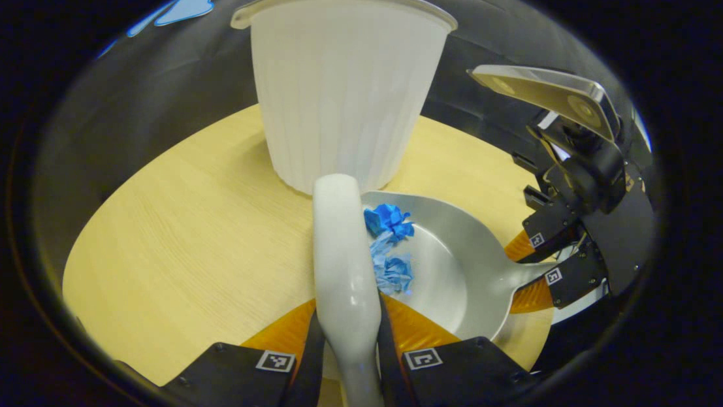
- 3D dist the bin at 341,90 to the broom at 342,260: 13 cm
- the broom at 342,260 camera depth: 12 cm
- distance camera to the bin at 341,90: 13 cm
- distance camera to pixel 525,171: 47 cm
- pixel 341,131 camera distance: 17 cm
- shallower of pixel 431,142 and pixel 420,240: Pixel 420,240
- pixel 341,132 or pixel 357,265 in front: Pixel 357,265
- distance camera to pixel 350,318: 10 cm
